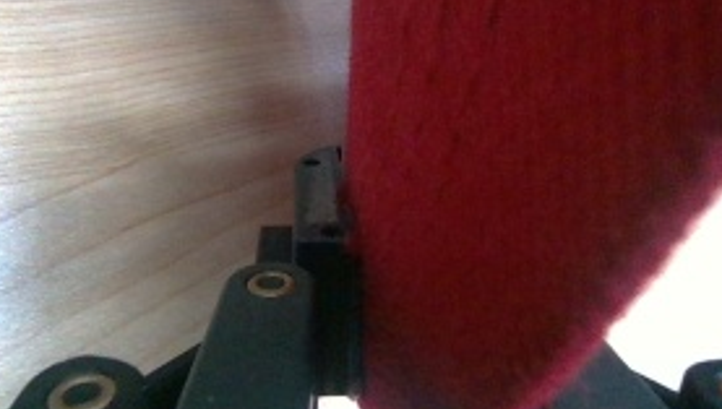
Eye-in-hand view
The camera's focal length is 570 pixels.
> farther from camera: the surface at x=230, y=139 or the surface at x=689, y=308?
the surface at x=689, y=308
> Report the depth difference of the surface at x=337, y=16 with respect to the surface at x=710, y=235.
-27 millimeters
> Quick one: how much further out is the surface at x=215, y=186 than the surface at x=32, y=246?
23 millimeters
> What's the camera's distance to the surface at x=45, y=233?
105 millimeters
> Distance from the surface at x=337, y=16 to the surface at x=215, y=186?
73 millimeters
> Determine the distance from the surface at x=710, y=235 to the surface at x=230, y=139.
160 millimeters
